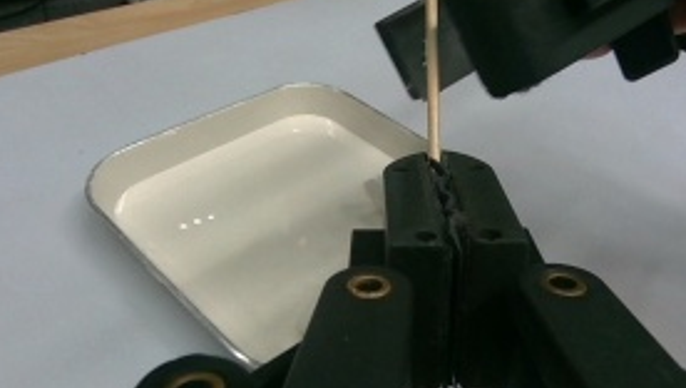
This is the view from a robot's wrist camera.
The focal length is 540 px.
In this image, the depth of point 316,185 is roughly 280 mm.
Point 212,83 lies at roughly 348 mm from the camera.
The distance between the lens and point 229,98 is 337 mm.
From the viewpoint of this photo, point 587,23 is 99 mm away.
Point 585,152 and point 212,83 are 239 mm apart.
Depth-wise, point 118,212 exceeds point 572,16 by 154 mm.
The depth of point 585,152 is 326 mm.
